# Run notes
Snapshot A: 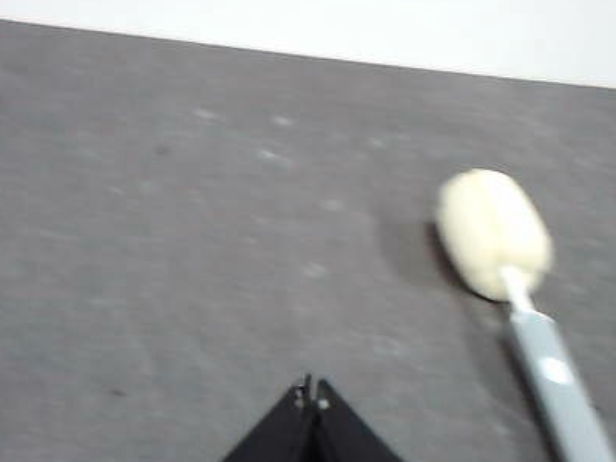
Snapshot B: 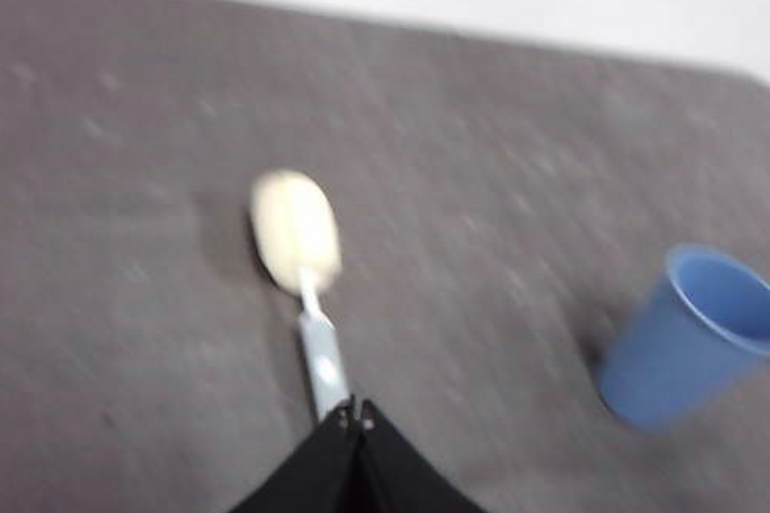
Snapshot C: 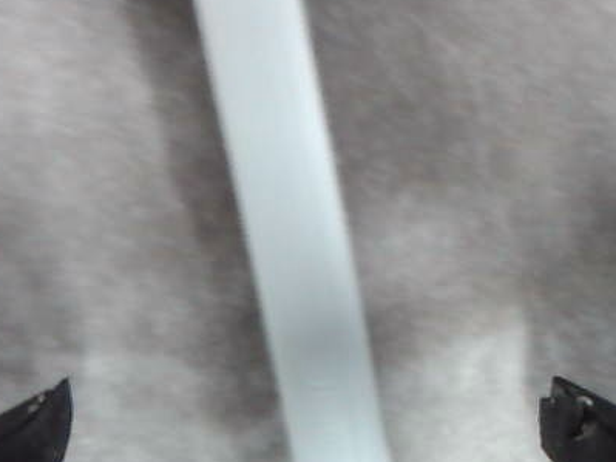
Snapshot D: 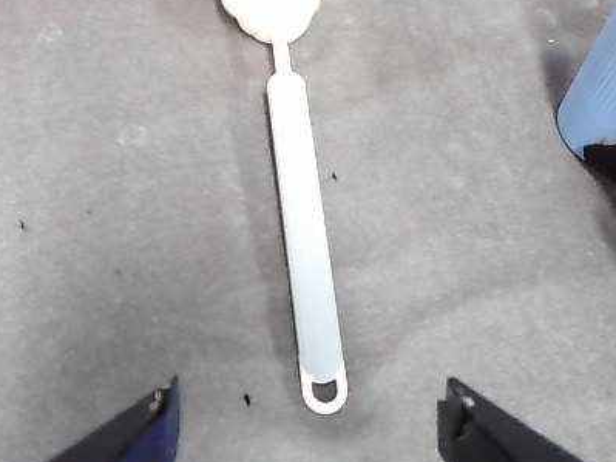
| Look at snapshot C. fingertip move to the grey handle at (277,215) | Left: 0.2 in / up: 1.3 in / forward: 0.4 in |
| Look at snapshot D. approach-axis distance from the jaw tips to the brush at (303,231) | 7.2 in |
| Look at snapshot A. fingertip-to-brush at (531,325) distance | 9.2 in |
